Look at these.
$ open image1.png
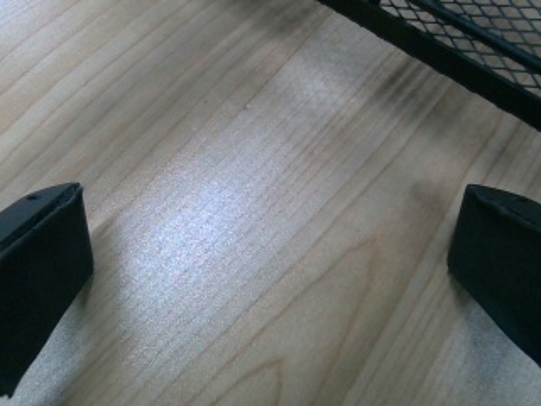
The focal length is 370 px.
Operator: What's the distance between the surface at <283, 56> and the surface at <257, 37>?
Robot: 0.5in
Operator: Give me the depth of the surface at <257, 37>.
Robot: 5.6in
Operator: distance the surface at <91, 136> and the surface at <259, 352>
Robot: 3.5in
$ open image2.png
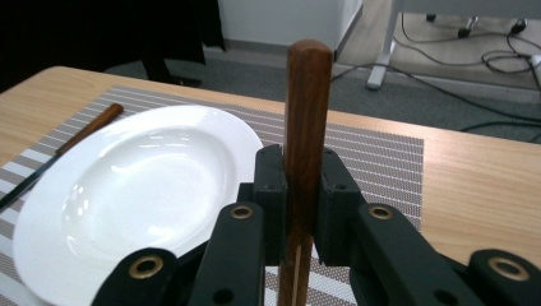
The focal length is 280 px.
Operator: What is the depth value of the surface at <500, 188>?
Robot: 9.5in
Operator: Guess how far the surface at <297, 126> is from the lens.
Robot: 2.9in
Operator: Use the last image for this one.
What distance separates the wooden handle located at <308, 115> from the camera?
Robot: 2.9in
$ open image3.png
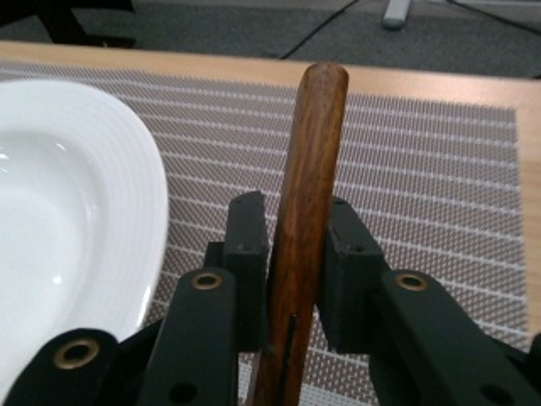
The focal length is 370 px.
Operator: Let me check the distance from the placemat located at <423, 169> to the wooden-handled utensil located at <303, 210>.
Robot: 4.4in
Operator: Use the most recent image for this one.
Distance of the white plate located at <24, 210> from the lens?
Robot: 7.0in
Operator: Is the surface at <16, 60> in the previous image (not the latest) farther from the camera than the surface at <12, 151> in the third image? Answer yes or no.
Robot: yes
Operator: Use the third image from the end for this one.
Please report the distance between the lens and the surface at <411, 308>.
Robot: 4.1in
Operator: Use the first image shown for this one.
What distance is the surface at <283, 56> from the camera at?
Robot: 5.5in
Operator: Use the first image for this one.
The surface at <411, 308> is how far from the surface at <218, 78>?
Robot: 3.9in
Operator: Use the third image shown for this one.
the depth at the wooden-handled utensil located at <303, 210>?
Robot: 3.1in
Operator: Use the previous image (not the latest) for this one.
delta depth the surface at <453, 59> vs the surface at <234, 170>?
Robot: 53.3in
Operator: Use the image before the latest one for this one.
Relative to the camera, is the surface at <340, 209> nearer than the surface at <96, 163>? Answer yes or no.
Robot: yes
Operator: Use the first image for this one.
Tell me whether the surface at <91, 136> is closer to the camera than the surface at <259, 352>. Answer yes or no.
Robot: no
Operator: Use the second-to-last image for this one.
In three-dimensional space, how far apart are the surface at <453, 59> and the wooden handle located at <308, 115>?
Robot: 76.5in
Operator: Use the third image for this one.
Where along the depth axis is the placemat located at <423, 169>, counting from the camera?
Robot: 6.7in
